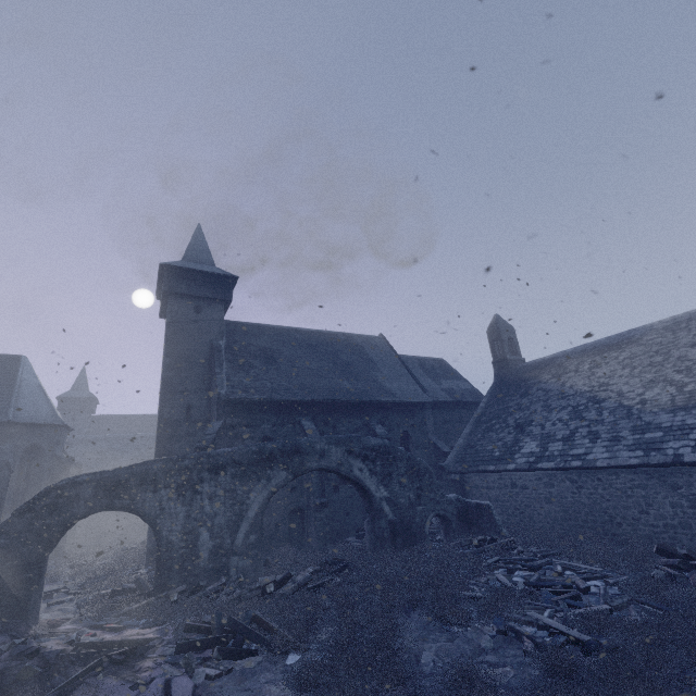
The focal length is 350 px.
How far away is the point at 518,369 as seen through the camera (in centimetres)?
2339

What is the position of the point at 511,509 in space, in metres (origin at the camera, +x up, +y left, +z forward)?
(-7.63, -7.73, 16.44)

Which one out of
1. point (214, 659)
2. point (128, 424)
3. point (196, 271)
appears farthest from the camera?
point (128, 424)

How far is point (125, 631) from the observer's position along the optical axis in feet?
30.1

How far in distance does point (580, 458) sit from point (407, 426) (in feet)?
31.1

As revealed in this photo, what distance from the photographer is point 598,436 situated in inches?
563

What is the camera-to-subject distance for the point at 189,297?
20406mm

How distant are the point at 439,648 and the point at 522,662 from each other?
1525 mm

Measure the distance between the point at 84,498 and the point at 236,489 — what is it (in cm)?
444

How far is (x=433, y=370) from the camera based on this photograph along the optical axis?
1098 inches

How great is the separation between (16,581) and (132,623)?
3301mm

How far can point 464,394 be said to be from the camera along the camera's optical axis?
25828 millimetres

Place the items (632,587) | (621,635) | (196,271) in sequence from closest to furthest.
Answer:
1. (621,635)
2. (632,587)
3. (196,271)

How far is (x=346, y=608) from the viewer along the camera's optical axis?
8.84 meters

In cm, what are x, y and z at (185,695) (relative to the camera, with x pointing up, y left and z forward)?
(-596, 279, 597)

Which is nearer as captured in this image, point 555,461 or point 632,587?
point 632,587

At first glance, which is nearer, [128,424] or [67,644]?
[67,644]

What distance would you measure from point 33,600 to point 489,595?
12098 mm

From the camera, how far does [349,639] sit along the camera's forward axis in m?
7.25

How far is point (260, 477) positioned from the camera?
41.8 ft

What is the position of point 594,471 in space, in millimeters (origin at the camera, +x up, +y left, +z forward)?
(-4805, -9589, 13547)

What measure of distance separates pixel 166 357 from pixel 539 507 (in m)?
19.6

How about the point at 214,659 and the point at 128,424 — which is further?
the point at 128,424
